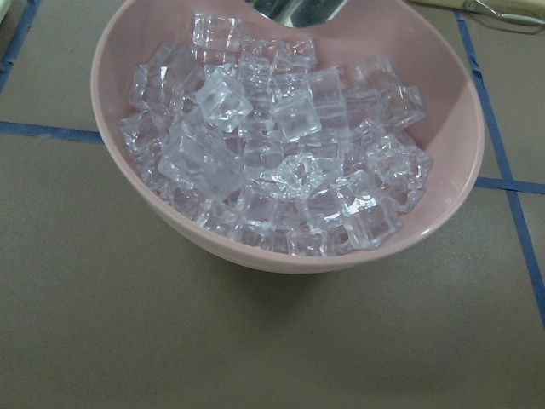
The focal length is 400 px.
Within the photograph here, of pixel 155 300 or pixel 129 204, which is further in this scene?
pixel 129 204

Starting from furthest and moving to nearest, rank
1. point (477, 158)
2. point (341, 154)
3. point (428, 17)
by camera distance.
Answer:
point (428, 17), point (341, 154), point (477, 158)

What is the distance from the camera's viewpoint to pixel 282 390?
0.23 metres

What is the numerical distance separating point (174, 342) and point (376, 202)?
0.462 ft

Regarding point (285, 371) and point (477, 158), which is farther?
point (285, 371)

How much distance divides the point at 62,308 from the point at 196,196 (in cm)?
10.7

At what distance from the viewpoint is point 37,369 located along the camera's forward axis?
0.21 metres

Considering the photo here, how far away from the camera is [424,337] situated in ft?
0.84

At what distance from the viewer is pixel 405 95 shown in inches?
10.20

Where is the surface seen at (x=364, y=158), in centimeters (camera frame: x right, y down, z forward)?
(5.4, -2.9, 23.5)

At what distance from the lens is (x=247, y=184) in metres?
0.21

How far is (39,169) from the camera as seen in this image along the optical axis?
0.26 meters

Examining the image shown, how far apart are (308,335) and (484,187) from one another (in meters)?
0.19

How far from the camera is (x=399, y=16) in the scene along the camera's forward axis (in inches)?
9.97

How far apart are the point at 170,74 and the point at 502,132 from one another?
0.29 meters

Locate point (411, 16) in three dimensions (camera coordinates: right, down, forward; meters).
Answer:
(0.087, -0.119, 0.248)

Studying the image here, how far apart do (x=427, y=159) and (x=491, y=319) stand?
0.12m

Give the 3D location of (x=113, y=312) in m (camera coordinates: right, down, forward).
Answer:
(-0.093, 0.062, 0.232)

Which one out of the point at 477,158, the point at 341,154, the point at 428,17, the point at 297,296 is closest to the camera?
the point at 477,158

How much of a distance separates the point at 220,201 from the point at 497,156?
0.848 feet

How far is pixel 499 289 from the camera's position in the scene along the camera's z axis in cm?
28.1

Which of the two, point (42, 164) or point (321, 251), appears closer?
point (321, 251)

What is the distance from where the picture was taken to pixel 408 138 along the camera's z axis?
0.26m
